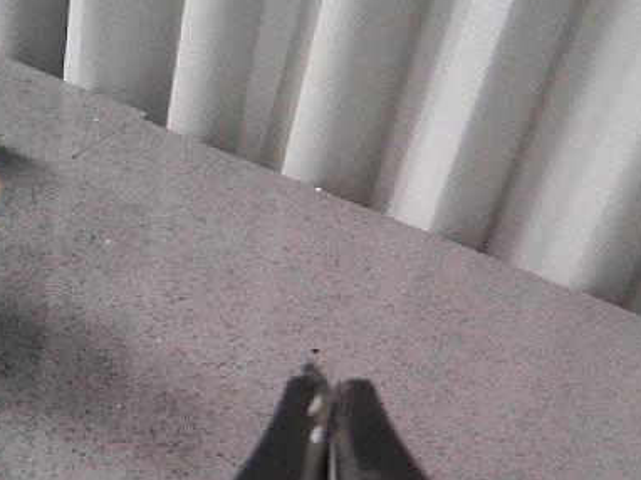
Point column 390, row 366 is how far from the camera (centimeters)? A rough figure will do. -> 56 centimeters
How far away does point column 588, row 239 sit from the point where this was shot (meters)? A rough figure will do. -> 0.68 meters
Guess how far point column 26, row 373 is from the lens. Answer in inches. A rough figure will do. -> 19 inches
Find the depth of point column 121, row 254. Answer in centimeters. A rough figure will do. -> 60 centimeters
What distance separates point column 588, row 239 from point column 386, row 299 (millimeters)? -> 186 millimeters
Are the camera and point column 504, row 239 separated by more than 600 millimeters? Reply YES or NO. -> YES
